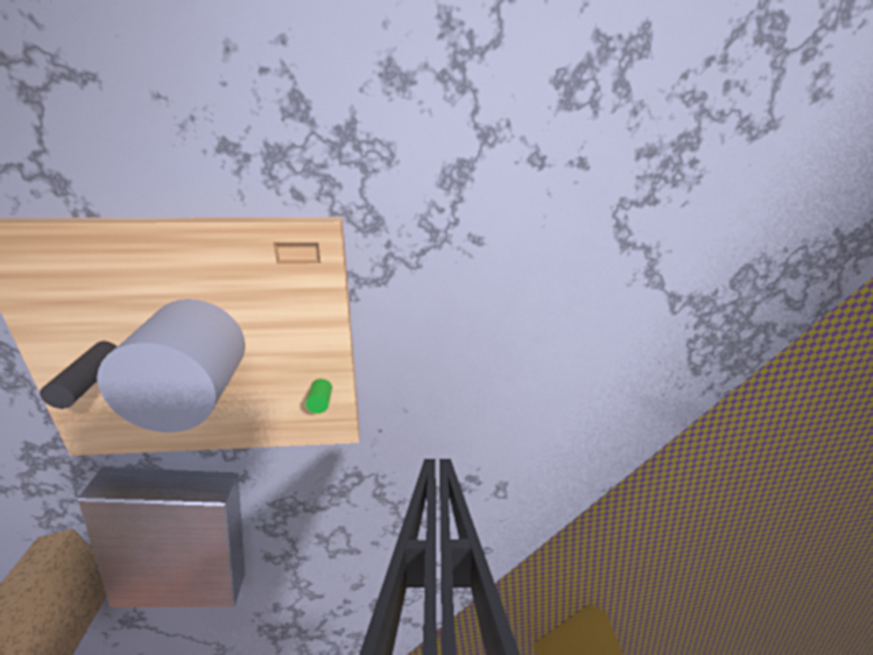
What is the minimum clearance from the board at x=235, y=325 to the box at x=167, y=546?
about 0.6 in
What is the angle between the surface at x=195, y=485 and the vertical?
about 0°
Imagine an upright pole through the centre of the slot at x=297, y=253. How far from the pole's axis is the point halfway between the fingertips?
about 2.0 in
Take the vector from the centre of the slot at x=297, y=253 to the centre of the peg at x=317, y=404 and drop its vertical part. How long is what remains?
about 2.4 in
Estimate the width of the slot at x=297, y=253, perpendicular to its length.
about 0.3 in
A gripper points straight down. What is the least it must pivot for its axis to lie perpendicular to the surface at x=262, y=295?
about 0°
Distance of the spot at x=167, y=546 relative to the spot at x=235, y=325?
about 4.9 in
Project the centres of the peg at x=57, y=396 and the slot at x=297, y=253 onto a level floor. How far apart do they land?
about 3.5 in
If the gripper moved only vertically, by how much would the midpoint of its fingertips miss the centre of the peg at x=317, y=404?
about 2.2 in
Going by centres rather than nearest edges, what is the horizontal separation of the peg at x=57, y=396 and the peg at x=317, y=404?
about 3.3 in
